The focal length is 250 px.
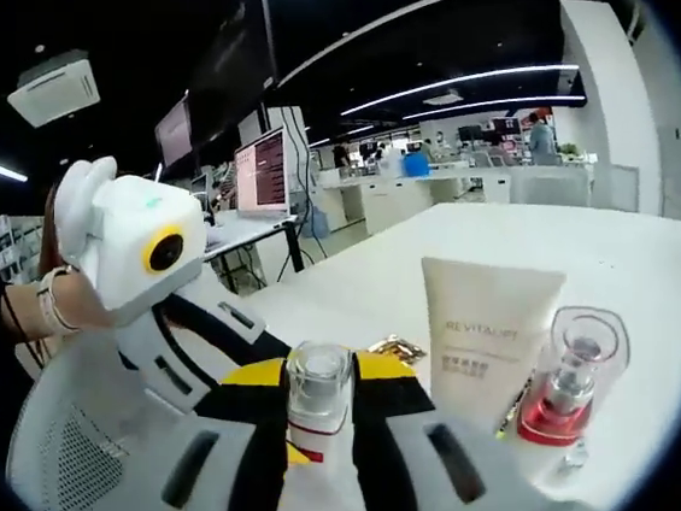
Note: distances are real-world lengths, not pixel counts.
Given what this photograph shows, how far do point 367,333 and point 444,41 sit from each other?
3975 millimetres

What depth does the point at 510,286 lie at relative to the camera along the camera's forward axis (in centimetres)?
7.5

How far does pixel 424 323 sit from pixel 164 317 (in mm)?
324

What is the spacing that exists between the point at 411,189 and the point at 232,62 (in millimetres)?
2399

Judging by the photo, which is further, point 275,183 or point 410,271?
point 275,183

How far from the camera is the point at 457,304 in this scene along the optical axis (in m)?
0.092

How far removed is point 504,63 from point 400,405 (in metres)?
5.005

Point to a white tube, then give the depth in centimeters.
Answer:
(487, 334), 8.4 centimeters

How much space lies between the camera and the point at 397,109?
5.007 m

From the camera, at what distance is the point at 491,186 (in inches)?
75.75

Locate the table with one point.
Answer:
(614, 256)

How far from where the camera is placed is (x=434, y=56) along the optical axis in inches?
110.89

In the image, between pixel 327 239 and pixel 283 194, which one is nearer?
pixel 283 194

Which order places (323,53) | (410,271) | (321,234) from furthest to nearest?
1. (321,234)
2. (323,53)
3. (410,271)

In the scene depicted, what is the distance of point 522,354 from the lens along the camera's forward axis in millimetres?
75

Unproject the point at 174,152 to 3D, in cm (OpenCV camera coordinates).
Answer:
(-102.2, -63.3, 122.9)

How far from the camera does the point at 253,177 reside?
70.8 centimetres

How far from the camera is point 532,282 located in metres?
0.069

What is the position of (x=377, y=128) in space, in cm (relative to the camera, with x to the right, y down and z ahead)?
(90.1, -290.7, 528.1)
